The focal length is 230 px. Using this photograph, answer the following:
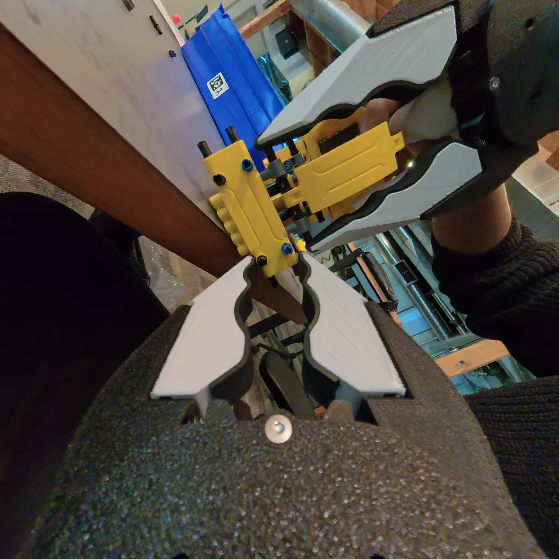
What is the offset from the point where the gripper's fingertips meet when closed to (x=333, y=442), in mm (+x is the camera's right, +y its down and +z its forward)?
(11, 49, -103)

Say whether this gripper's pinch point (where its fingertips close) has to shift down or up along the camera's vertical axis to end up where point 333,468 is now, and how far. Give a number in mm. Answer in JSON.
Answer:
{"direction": "down", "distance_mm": 52}

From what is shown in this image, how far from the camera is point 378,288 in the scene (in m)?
1.454

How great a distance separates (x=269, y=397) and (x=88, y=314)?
1850 millimetres

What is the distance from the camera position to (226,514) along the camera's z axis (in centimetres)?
4.0

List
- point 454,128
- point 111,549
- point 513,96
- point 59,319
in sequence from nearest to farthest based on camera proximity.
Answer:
point 111,549
point 513,96
point 454,128
point 59,319

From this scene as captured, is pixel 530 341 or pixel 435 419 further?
pixel 530 341

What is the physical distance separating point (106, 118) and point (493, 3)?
166mm

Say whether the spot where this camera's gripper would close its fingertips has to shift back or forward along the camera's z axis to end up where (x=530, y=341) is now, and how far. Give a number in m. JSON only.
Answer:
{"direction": "forward", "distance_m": 0.113}

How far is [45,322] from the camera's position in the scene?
0.169m

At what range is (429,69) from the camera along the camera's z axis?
0.110 m

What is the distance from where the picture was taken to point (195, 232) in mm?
129

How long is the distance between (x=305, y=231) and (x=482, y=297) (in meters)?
0.281

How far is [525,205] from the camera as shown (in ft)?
6.662

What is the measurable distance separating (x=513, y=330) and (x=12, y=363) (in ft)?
1.508

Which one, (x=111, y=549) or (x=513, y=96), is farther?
(x=513, y=96)

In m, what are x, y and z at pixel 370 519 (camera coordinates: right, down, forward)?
(0.016, 0.041, 0.040)

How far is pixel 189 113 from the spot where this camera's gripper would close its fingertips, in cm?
17.7

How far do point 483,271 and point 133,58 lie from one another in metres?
0.375

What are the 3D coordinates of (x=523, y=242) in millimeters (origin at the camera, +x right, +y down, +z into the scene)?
(271, -42, 260)

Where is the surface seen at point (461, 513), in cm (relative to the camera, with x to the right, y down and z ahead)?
(3.2, 4.1, 4.1)

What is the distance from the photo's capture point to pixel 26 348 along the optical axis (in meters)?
0.157

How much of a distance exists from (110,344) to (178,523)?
8.00 inches

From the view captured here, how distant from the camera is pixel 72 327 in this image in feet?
0.598

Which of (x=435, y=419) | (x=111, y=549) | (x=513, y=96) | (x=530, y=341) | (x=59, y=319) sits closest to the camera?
(x=111, y=549)

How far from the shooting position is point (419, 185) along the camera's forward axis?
127 mm

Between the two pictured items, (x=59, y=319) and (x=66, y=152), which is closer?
(x=66, y=152)
